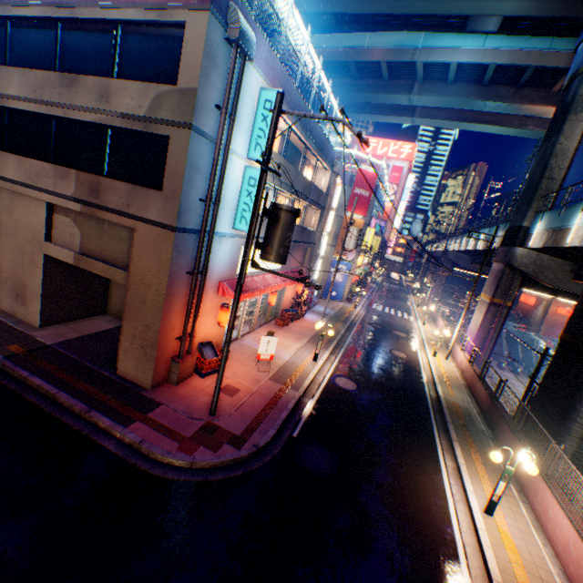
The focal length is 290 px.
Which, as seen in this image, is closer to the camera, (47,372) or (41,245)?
(47,372)

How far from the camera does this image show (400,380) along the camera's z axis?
16.8 metres

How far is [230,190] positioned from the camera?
36.7 feet

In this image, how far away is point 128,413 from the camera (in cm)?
904

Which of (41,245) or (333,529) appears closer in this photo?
(333,529)

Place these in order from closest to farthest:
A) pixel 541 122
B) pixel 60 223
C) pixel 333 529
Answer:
pixel 333 529
pixel 60 223
pixel 541 122

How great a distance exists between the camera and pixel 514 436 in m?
11.4

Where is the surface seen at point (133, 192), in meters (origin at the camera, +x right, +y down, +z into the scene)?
(-5.15, -3.22, 9.49)

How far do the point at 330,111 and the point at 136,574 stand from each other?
47528 mm

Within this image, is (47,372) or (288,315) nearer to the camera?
(47,372)

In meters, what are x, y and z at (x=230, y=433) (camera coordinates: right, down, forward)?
(-1.93, 4.50, 9.27)

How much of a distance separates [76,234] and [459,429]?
1786cm

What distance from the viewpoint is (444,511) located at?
8.62 metres

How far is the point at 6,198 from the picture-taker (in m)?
12.1

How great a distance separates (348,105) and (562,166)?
27.4 meters

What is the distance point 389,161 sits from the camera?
73.9 m

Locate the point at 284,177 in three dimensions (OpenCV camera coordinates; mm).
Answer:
(-356, -5953, 15180)

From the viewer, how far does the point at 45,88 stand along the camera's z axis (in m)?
10.2

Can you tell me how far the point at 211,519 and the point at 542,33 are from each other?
37356 millimetres

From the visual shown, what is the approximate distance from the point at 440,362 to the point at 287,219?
18.3 metres

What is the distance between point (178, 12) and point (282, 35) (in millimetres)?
5002

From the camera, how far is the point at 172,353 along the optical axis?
10859 millimetres

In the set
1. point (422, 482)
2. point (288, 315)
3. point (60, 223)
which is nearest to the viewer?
point (422, 482)
